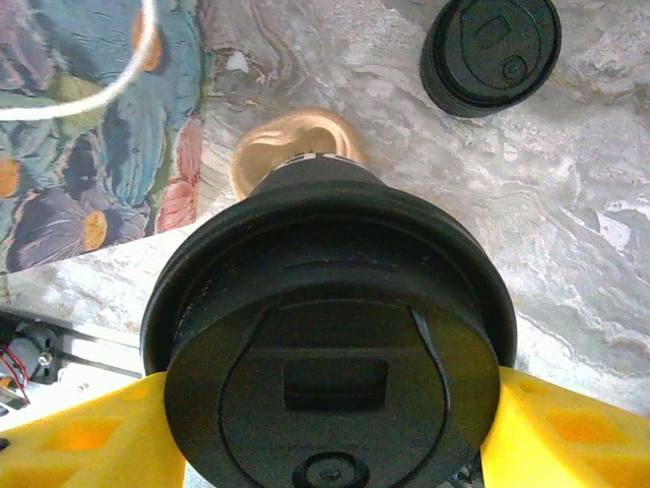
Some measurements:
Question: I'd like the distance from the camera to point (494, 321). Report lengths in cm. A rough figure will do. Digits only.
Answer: 9

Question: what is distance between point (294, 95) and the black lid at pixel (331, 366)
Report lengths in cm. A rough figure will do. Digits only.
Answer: 33

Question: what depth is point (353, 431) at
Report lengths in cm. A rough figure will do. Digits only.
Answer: 8

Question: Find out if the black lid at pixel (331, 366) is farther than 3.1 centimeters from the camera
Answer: Yes

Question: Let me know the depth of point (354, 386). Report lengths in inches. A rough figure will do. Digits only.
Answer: 3

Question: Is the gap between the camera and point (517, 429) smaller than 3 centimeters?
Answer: No

